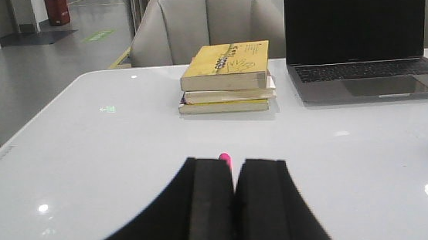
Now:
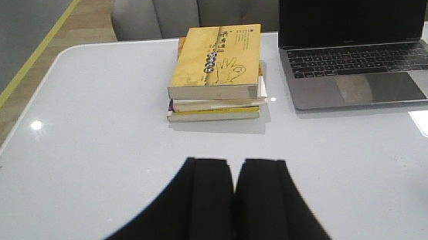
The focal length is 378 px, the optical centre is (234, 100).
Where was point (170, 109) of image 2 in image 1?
[182, 102]
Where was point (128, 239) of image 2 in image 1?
on the gripper
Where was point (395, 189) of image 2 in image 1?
[409, 153]
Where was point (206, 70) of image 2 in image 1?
[217, 67]
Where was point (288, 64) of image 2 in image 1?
[296, 74]
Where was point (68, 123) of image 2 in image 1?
[82, 117]
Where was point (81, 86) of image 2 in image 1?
[98, 94]
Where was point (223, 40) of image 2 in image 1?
[233, 50]
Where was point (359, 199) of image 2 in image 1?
[372, 160]
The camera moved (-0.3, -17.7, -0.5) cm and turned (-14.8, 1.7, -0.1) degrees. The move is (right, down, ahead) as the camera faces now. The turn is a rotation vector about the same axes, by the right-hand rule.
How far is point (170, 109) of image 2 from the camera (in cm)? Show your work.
Same point in image 1: (182, 102)
Lens distortion: small
With the camera's turn undone = (182, 102) rotated by (14.8, -1.7, 0.1) degrees = (169, 2)
Shift in y = 2 − 109 = -107 px
Pixels from centre = 2 − 100 = -98 px
Depth = (focal length × move down − pixels from centre × move ahead) / shift = (378 × (-17.7) − (-98) × (-0.5)) / (-107) = (-6690.6 − 49) / (-107) = -6739.6 / (-107) = 63.0 cm
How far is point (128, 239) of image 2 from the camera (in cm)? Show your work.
Same point in image 1: it moves with the camera, so can't triangulate
Depth ≈ 7.4 cm
